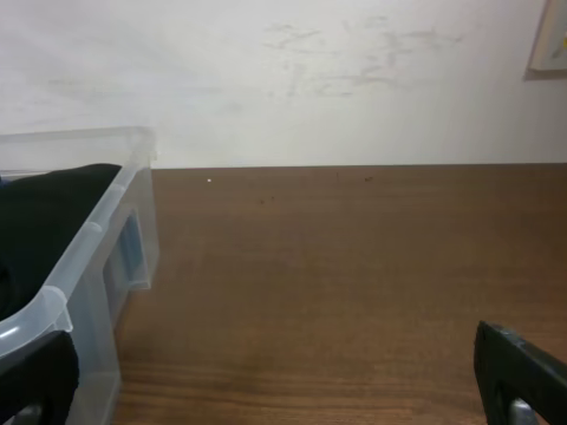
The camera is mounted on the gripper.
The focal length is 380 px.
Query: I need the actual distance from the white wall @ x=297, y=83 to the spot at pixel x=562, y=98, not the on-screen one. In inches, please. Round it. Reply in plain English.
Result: approx 15 inches
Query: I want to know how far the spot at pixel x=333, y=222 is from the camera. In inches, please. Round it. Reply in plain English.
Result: Maybe 19 inches.
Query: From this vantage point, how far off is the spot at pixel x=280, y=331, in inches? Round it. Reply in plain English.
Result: I'd say 13 inches.
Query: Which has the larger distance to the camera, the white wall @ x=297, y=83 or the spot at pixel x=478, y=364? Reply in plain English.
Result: I think the white wall @ x=297, y=83.
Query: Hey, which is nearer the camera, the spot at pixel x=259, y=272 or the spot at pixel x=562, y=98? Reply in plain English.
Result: Going with the spot at pixel x=259, y=272.
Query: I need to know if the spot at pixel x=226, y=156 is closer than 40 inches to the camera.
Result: yes
